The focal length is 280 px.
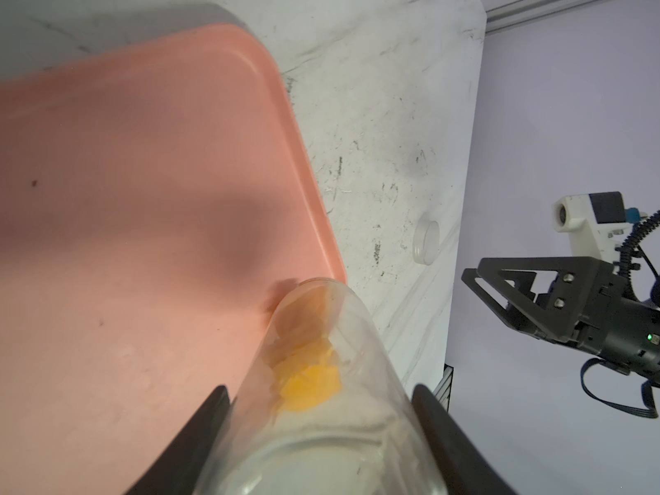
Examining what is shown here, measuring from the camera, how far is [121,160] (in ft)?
0.41

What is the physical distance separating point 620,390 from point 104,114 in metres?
0.80

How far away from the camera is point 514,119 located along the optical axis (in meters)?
0.57

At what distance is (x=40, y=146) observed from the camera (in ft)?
0.34

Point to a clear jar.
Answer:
[321, 399]

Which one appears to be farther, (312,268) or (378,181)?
(378,181)

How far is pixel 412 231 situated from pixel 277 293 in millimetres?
256

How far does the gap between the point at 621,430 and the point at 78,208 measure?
2.724 feet

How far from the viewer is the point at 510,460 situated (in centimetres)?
65.4

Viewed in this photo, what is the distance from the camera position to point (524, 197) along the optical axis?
0.57 meters

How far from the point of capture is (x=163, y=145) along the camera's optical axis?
0.14m

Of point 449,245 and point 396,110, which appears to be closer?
point 396,110

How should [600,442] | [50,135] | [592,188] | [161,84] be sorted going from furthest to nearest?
1. [600,442]
2. [592,188]
3. [161,84]
4. [50,135]

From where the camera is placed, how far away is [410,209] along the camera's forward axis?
0.39 m

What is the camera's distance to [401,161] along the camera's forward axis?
34.8 centimetres

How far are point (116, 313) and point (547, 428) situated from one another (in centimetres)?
80.0

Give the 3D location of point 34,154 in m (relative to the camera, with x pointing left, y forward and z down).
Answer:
(0.115, 0.104, -0.034)

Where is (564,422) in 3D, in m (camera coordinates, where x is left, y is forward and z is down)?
(-0.476, 0.579, 0.332)
